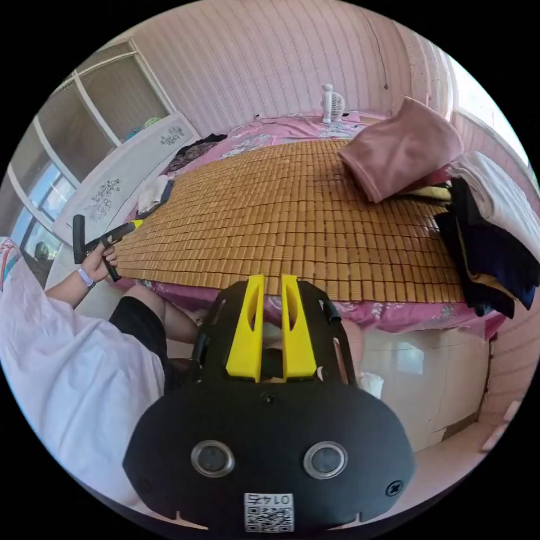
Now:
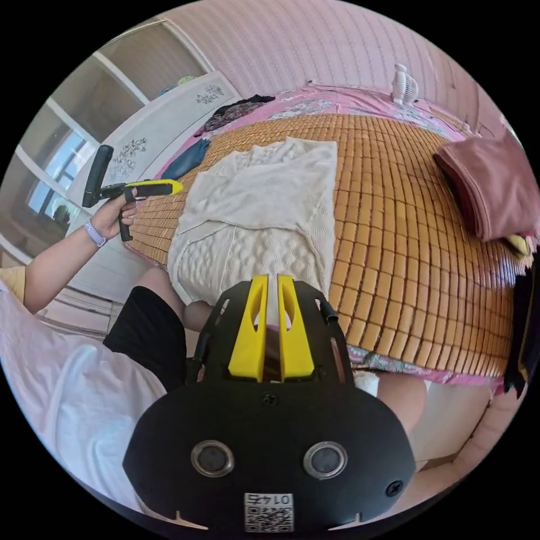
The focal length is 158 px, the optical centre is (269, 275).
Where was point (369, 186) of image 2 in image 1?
[281, 197]
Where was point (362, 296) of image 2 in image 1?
[274, 263]
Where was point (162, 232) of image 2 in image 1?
[141, 256]
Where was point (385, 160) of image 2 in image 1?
[297, 175]
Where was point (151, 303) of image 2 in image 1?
[136, 306]
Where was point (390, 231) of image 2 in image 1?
[293, 221]
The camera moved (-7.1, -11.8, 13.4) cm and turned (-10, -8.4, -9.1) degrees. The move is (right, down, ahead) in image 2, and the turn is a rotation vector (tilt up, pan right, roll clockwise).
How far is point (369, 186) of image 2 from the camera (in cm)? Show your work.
Match in image 1: (281, 197)
Lens distortion: too large to triangulate
Depth by eye ≈ 27.2 cm
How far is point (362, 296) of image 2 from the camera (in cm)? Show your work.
Match in image 1: (274, 263)
Lens distortion: too large to triangulate
Depth by eye ≈ 22.1 cm
